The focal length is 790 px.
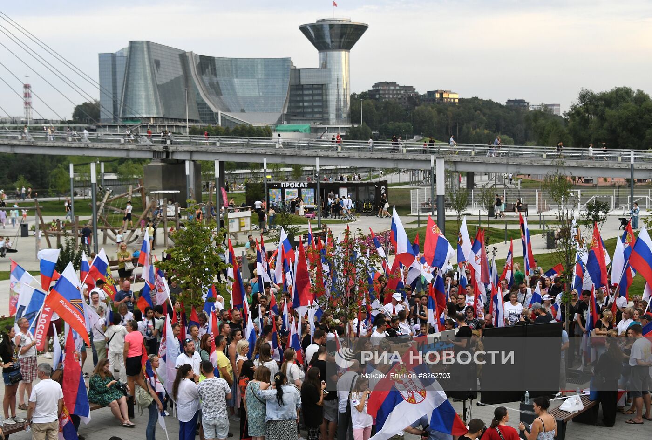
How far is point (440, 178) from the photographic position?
33312 millimetres

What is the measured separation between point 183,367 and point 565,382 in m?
6.34

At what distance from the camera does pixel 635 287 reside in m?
23.1

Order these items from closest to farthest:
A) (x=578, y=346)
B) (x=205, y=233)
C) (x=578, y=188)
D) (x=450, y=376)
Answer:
(x=450, y=376) → (x=578, y=346) → (x=205, y=233) → (x=578, y=188)

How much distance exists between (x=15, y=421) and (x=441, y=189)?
919 inches

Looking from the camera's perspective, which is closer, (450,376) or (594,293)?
(450,376)

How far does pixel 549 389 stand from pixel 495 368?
0.81 m

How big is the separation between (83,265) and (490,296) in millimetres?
8379

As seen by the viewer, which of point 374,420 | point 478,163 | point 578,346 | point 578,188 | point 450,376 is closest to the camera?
point 374,420

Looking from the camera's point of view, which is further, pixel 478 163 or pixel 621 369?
pixel 478 163

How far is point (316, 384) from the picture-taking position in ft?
33.2

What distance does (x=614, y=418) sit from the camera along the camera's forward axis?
1141 cm

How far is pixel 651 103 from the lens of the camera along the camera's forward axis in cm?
7469

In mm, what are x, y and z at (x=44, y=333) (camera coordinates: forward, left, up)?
(11359, 4033, -1629)

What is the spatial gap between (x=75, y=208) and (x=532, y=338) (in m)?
54.4

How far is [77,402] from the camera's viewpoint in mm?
10523

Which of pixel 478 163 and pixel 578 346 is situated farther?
pixel 478 163

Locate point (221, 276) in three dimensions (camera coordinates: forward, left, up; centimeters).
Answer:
(2467, 323, -176)

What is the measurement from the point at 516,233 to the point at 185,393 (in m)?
29.9

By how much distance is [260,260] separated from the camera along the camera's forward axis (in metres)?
19.2

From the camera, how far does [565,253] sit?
15172mm

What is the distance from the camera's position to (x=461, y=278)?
18000 millimetres

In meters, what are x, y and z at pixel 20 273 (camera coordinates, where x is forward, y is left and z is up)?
(14.09, 5.42, -0.95)
